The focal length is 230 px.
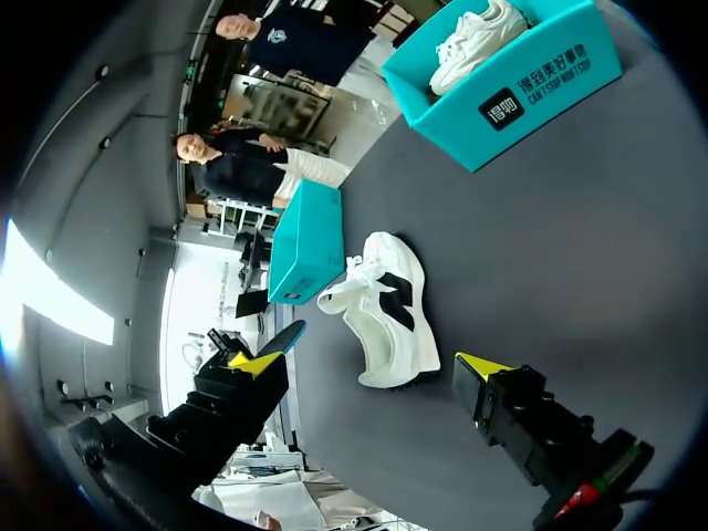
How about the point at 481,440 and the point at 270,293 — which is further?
the point at 270,293

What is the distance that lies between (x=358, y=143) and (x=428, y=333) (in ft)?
9.212

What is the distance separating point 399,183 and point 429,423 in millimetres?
482

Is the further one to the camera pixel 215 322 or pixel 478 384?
pixel 215 322

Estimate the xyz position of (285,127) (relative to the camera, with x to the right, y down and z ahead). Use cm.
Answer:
(-194.4, -329.1, 429.8)

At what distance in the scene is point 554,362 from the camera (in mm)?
194

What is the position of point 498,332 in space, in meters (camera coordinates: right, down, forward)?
(0.167, 0.079, 0.267)

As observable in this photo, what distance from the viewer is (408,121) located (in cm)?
25.5

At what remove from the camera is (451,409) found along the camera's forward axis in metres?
0.297

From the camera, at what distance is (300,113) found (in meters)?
4.160

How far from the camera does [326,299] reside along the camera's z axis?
34.5 cm

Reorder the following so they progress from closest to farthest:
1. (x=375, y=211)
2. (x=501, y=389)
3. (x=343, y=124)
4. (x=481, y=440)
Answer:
(x=501, y=389)
(x=481, y=440)
(x=375, y=211)
(x=343, y=124)

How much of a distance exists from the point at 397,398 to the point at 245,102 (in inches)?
229.94

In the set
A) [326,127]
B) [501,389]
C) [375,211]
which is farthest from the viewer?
[326,127]

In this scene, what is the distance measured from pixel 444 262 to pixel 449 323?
0.097 meters

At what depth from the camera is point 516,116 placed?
0.216m

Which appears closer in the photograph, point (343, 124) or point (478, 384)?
point (478, 384)

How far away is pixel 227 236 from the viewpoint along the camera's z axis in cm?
425.7

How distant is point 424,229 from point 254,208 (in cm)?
421.7

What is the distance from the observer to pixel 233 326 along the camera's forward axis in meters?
3.621

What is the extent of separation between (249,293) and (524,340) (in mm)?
1517

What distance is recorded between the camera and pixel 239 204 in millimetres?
3568

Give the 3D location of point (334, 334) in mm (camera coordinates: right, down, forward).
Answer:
(-104, 176, 636)
